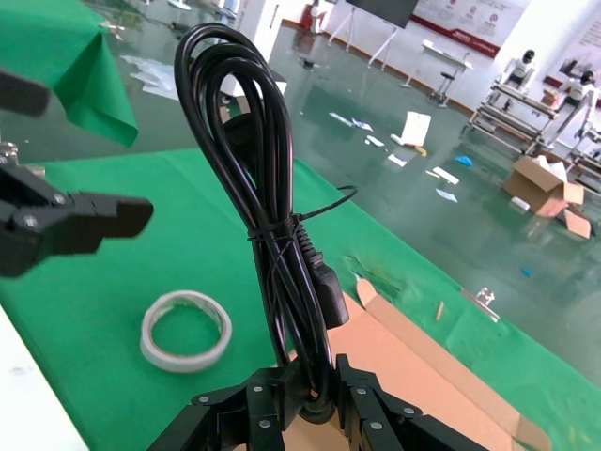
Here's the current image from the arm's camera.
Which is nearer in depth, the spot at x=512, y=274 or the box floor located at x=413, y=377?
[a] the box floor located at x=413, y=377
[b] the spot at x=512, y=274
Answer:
[a] the box floor located at x=413, y=377
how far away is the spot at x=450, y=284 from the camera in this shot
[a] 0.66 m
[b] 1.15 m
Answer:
[a] 0.66 m
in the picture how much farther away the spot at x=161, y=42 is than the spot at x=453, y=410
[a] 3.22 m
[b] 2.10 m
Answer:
[a] 3.22 m
